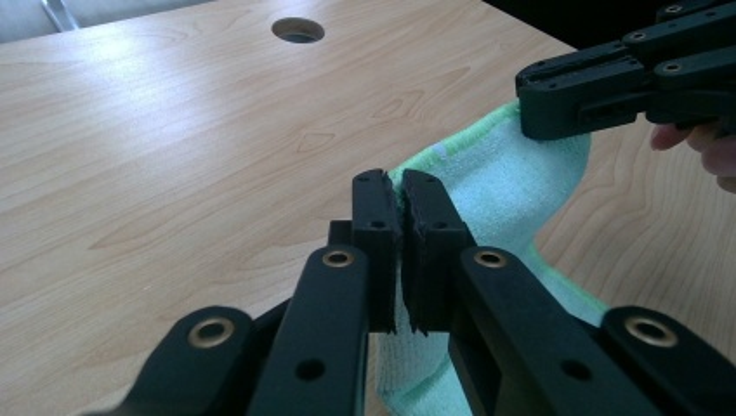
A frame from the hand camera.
> Can you tell how far the surface at (287, 389) is from the camera (millimetres)? No need to be exact.
48
> I need to know which of the surface at (35, 103) and the surface at (476, 224) is farther from the camera.
surface at (35, 103)
> Report the depth value at the surface at (710, 234). Use millimetres. No need to be exact.
258
> Estimate the distance from the camera to the surface at (591, 314). Use millimetres. No need to be exact.
203
> camera to the surface at (151, 78) distance pls
Use millimetres. No need to be exact.
275
